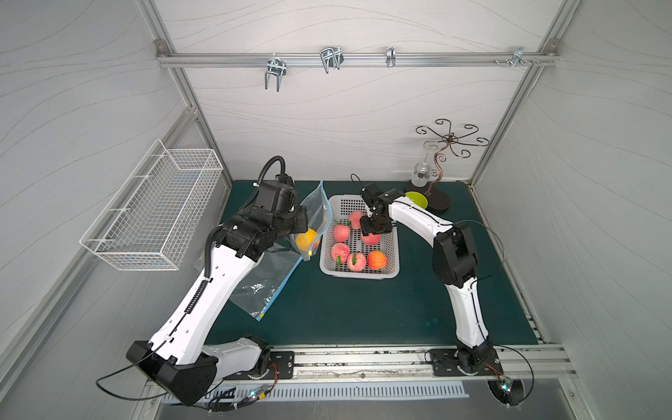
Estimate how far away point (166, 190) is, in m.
0.771
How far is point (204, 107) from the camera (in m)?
0.967
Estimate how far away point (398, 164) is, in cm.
122.4
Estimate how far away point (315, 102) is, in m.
0.954
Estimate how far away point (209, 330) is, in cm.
43.0
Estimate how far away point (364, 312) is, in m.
0.855
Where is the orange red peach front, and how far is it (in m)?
(377, 260), 0.903 m
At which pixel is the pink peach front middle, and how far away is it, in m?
(357, 261), 0.891 m
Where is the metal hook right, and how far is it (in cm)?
(518, 56), 78.0 cm
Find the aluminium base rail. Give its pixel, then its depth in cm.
(381, 361), 76.5 cm
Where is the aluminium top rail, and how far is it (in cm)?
(496, 60), 80.1 cm
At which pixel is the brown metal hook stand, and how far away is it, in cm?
(436, 197), 114.9 cm
